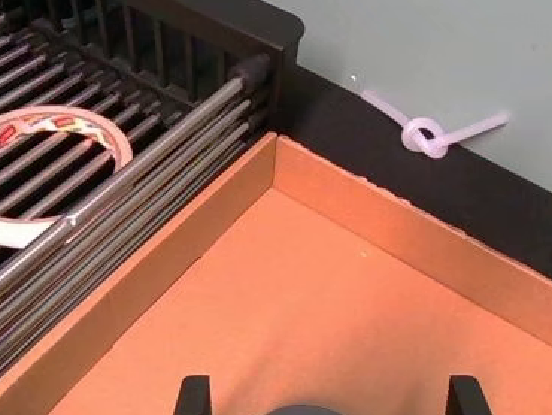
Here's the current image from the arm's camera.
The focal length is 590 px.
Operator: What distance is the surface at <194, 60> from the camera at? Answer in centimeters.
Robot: I'd estimate 33.5 centimeters.
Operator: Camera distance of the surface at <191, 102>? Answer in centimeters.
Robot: That's 36.3 centimeters.
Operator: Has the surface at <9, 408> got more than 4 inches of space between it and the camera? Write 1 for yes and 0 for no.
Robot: 1
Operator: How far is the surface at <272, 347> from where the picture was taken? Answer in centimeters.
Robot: Approximately 27.6 centimeters.
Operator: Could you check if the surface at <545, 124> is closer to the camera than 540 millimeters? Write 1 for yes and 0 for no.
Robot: 1
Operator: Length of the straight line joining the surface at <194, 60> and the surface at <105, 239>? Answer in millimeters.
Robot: My estimate is 130 millimeters.
